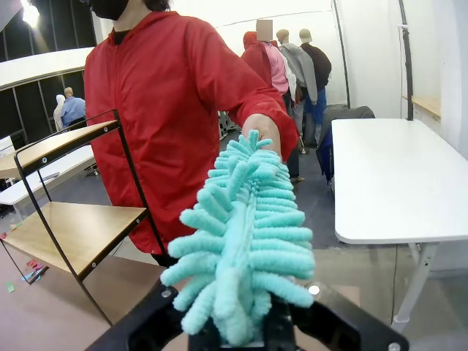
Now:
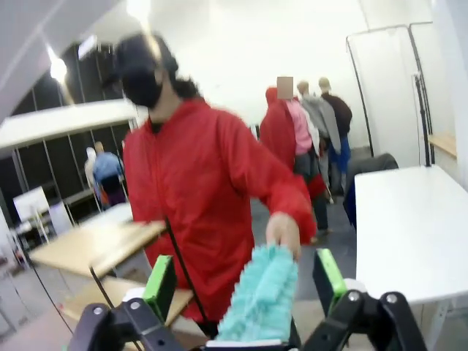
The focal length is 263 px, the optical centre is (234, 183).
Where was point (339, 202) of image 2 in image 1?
[312, 153]
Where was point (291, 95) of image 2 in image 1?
[270, 38]
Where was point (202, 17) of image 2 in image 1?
out of view
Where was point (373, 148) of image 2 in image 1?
[350, 105]
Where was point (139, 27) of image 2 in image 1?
out of view
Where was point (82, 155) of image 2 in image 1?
[52, 102]
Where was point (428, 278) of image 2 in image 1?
[416, 218]
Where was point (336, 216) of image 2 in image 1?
[307, 166]
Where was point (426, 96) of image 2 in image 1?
[410, 60]
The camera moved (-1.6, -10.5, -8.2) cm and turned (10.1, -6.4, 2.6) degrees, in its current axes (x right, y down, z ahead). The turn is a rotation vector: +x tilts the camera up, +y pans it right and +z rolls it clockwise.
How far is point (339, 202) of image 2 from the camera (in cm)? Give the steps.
In image 1: (312, 153)
Lens distortion: too large to triangulate
Depth ≈ 306.6 cm
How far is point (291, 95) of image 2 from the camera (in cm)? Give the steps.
In image 1: (270, 38)
Lens distortion: too large to triangulate
Depth ≈ 228.3 cm
